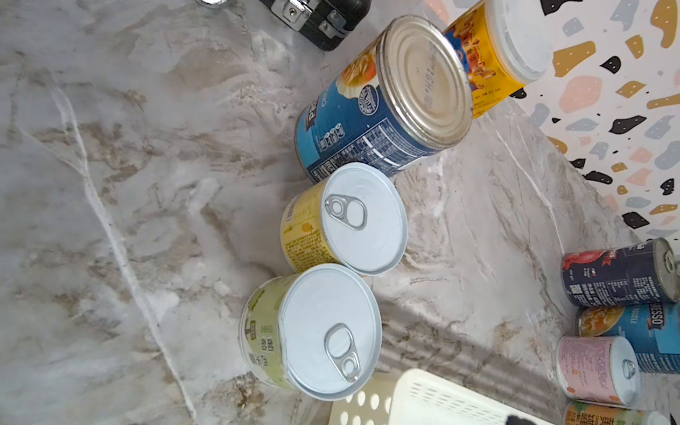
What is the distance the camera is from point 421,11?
1.506ft

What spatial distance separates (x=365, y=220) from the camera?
248mm

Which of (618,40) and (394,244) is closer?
(394,244)

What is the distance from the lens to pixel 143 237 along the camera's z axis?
22.0cm

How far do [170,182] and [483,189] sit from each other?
1.164 ft

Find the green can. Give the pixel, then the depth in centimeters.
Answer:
(312, 330), 20.6 centimeters

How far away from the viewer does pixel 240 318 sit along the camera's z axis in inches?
9.51

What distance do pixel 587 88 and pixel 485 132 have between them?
0.188m

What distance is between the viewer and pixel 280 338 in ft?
0.639

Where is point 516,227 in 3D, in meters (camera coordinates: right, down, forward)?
(0.228, 0.020, 0.477)

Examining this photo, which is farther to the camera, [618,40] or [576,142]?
[576,142]

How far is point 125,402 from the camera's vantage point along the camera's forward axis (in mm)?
195

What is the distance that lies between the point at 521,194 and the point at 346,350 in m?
0.386

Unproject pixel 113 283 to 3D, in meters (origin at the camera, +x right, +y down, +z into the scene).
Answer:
(-0.132, 0.039, 0.206)

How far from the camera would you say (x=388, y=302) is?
1.058 feet

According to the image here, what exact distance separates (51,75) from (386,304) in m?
0.282

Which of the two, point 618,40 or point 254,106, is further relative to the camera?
point 618,40

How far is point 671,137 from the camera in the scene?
0.568 m
